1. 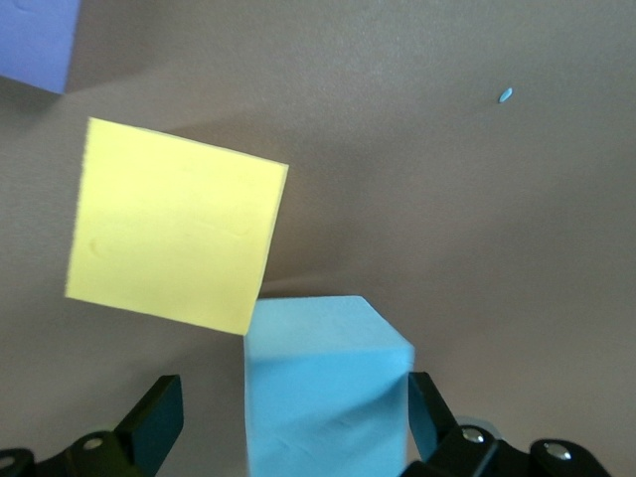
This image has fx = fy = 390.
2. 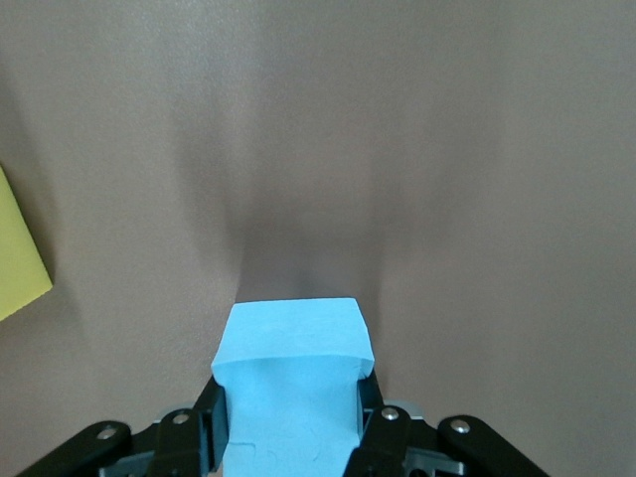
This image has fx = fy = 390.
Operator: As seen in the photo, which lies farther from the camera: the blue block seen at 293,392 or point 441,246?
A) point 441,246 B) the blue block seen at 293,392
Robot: A
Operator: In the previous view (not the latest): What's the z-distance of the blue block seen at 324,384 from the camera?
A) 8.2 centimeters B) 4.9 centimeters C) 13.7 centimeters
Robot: C
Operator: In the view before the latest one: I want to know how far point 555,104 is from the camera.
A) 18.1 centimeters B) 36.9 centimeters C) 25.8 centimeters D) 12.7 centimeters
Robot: A
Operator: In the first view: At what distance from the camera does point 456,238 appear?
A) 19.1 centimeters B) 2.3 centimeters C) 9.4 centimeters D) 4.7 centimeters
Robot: A
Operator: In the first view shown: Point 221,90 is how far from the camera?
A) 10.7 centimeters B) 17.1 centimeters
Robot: B
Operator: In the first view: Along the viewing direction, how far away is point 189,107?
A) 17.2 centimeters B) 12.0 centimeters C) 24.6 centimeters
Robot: A
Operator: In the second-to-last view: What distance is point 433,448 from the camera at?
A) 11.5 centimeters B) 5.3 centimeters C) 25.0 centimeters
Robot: A
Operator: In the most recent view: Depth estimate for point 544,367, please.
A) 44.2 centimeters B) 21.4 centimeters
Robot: B
